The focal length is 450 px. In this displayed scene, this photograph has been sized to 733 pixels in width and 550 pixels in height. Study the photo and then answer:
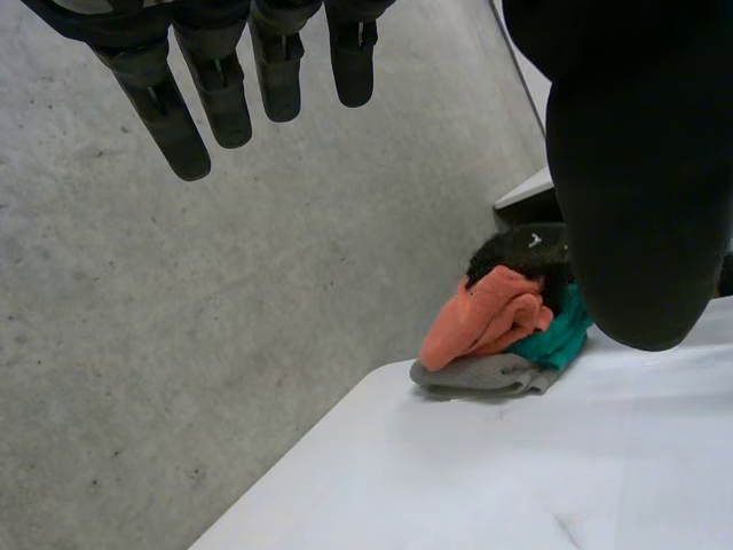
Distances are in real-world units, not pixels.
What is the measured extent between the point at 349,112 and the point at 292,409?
0.774 m

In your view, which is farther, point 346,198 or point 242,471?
point 346,198

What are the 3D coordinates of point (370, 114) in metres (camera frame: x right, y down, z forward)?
(0.008, -0.462, 1.258)

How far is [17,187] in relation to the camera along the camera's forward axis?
0.582 meters

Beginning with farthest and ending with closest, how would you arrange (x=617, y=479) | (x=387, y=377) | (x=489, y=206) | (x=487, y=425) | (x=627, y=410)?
(x=489, y=206)
(x=387, y=377)
(x=487, y=425)
(x=627, y=410)
(x=617, y=479)

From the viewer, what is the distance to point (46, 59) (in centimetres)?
65.0

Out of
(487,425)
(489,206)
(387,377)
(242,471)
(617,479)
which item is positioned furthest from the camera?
(489,206)

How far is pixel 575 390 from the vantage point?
55.0 centimetres

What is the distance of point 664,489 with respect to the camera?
1.180ft

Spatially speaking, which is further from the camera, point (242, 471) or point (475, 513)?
point (242, 471)

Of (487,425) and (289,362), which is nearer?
(487,425)

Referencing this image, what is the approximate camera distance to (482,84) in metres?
2.003

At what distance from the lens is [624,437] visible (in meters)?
0.437

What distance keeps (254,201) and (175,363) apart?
1.141 feet

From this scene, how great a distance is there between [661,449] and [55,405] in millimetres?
667

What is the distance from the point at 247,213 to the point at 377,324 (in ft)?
1.288

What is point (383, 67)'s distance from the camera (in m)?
1.373

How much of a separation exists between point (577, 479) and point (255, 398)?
52.0cm

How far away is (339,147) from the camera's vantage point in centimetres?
111.3

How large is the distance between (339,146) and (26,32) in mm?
633

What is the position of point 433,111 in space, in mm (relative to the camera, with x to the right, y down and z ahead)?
(228, -578, 1550)

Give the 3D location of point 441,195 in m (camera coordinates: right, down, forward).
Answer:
(0.237, -0.268, 1.443)

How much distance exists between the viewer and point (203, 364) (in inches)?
27.86
